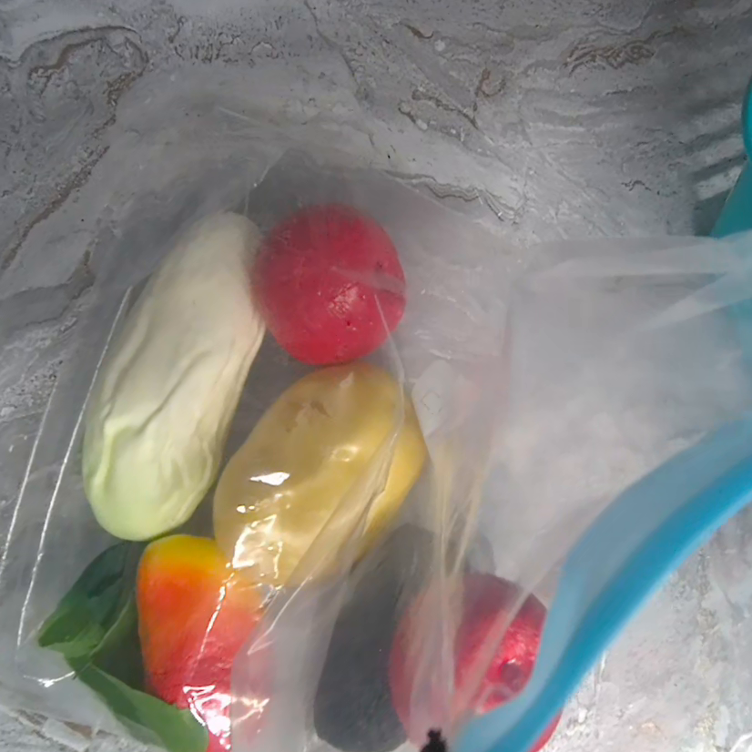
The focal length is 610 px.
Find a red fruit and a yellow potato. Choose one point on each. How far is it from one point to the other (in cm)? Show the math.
Red fruit: pixel (331, 287), depth ~ 23.6 cm
Yellow potato: pixel (320, 476), depth ~ 23.1 cm
Difference in the image plane ~ 6.8 cm
Depth difference = 23.6 - 23.1 = 0.5 cm
Straight-line distance = sqrt(difference in the image plane**2 + depth difference**2) = sqrt(6.8**2 + 0.5**2) = 6.8 cm
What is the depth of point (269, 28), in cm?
29.8
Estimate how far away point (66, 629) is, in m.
0.22
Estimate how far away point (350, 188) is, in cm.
29.6
